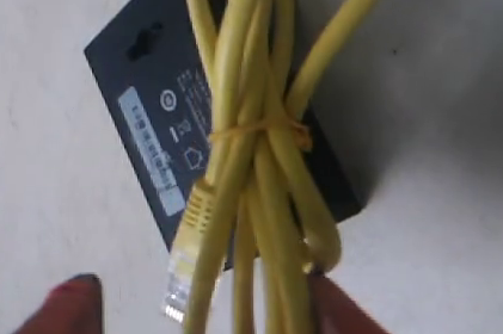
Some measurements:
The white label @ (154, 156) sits 62mm from the gripper's fingertips.
